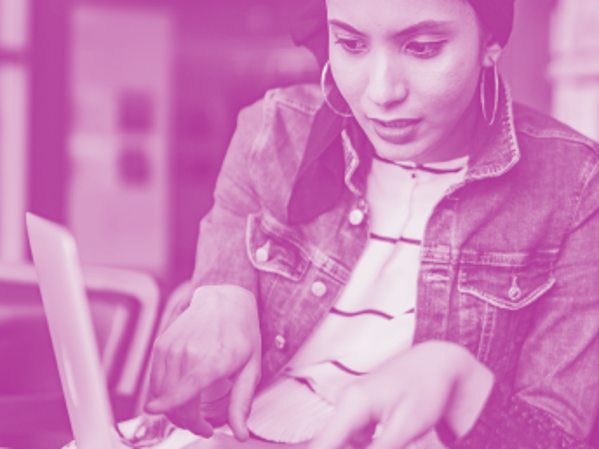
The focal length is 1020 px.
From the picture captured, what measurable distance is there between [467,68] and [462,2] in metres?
0.07

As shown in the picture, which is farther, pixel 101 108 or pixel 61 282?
pixel 101 108

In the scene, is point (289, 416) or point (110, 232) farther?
point (110, 232)

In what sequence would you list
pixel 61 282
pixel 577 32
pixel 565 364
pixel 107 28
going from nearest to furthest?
1. pixel 61 282
2. pixel 565 364
3. pixel 577 32
4. pixel 107 28

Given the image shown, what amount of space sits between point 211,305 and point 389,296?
0.21 meters

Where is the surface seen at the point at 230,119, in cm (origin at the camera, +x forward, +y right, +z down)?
(962, -63, -99)

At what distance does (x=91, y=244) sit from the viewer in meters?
8.81

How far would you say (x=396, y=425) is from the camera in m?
0.67

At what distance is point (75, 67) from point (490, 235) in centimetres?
803

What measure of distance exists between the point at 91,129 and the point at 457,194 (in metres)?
7.90

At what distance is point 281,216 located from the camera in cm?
124

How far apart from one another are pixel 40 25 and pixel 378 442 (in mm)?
3440

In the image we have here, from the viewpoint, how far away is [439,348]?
727 mm

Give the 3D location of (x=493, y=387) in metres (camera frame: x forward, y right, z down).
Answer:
(0.78, 0.15, 0.13)

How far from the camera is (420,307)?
1134 millimetres

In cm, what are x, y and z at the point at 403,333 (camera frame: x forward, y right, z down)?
(116, 12, 12)

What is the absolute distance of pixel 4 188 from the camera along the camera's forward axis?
12.6ft

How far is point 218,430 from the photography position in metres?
1.21

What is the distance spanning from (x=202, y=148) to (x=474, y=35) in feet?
28.4

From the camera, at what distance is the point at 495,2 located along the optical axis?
1.04 m

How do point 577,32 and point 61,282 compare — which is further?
point 577,32

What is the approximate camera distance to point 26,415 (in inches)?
55.7

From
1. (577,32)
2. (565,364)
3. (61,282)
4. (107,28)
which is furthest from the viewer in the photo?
(107,28)
